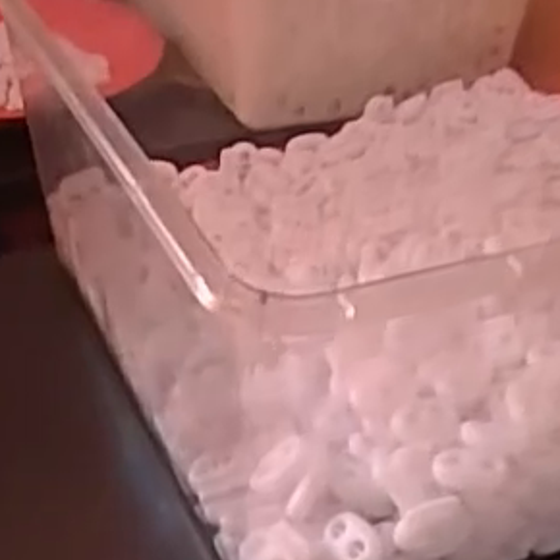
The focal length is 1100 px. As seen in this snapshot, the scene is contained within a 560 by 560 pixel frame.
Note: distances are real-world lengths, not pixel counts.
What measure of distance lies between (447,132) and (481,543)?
0.25 m

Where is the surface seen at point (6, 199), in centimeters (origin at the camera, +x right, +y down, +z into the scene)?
(-14.0, -4.1, 55.9)

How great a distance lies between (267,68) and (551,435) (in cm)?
37.8

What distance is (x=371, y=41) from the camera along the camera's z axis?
0.62 meters

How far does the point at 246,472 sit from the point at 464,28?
0.38m

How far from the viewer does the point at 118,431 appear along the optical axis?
0.52m

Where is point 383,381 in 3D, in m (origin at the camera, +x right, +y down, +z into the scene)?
(0.033, 0.032, 0.354)

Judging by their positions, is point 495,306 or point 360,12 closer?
point 495,306

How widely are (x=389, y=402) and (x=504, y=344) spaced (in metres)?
0.05

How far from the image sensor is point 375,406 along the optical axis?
0.35m

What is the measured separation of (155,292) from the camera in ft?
1.44

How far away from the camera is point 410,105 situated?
556 mm

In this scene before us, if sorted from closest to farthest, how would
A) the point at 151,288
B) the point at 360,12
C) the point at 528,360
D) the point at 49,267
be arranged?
1. the point at 528,360
2. the point at 151,288
3. the point at 49,267
4. the point at 360,12

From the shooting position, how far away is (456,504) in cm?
32.7

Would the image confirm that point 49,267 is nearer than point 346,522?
No

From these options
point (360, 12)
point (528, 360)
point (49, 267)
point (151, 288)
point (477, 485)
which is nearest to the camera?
point (477, 485)

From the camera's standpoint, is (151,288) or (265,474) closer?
(265,474)

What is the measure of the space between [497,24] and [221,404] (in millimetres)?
366

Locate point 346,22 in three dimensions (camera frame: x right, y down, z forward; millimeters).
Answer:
(36, -141, 612)

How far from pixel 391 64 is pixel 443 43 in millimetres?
35

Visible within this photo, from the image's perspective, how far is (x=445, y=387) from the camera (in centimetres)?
35.1

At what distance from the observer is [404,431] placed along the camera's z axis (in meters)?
0.34

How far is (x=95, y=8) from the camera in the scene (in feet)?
2.28
